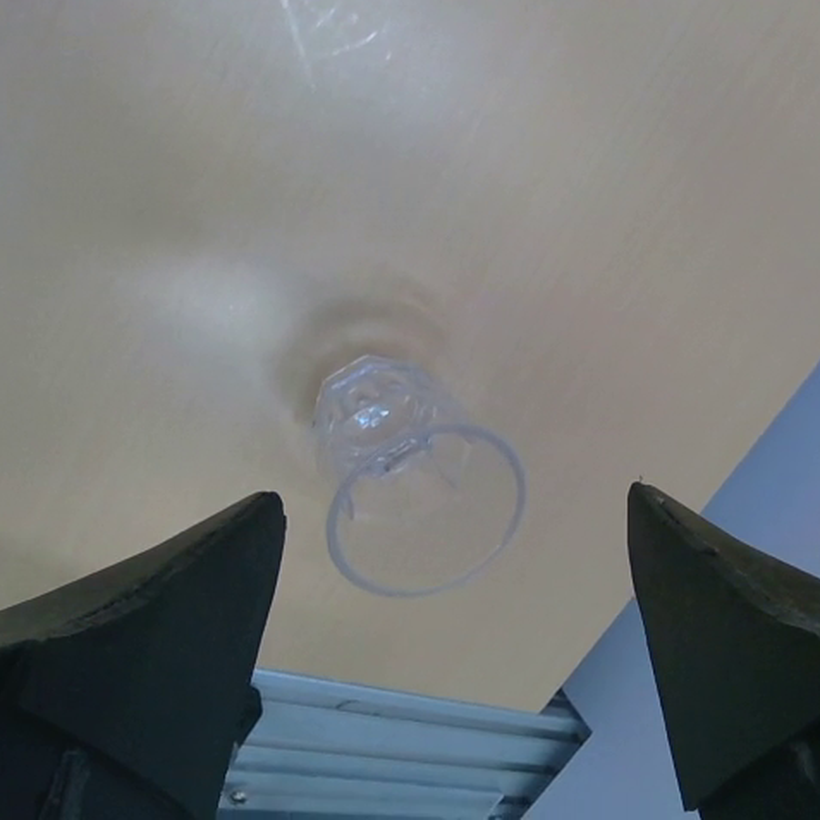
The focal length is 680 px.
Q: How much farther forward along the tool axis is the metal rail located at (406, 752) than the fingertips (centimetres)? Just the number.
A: 1.9
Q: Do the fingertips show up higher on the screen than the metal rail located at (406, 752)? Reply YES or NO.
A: YES
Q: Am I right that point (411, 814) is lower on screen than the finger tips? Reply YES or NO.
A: YES
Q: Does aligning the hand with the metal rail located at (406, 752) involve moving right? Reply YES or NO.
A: NO
